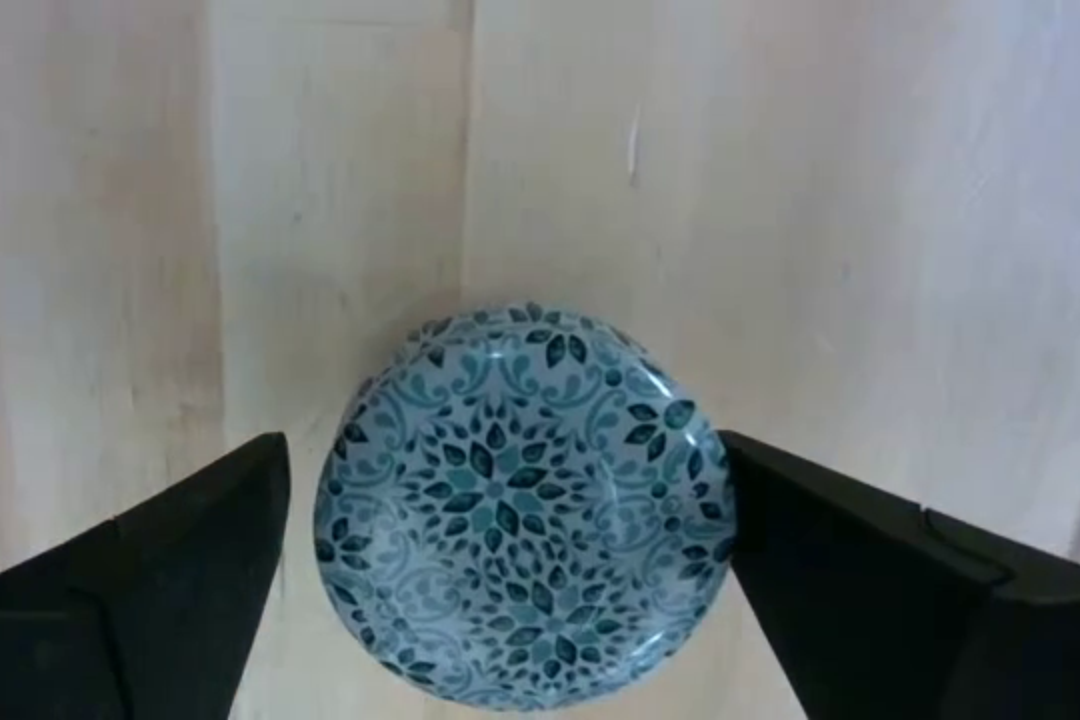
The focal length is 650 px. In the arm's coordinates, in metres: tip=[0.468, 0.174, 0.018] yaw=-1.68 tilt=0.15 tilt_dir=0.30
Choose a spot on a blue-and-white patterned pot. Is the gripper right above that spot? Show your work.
Blue-and-white patterned pot: pixel (527, 493)
Spot straight below the gripper: (515, 470)
Offset right in the image ≈ 0.001 m
Offset up in the image ≈ 0.005 m, after correcting for the viewing angle (in raw pixels, the point is below the landing spot)
Image right, in the arm's axes = (cos(yaw), sin(yaw)) = (cos(-1.68), sin(-1.68)) = (-0.109, -0.994)
Image up, in the arm's axes = (-sin(yaw), cos(yaw)) = (0.994, -0.109)
Move = offset right * image right + offset up * image up = 0.001 * (-0.109, -0.994) + 0.005 * (0.994, -0.109) = (0.005, -0.002) m
New position = tip + move = (0.468, 0.174) + (0.005, -0.002) = (0.473, 0.172) m
Length of the move = sqrt(0.005^2 + (-0.002)^2) = 0.005 m
Lined up (within 0.02 m)? 0.005 < 0.02, so yes
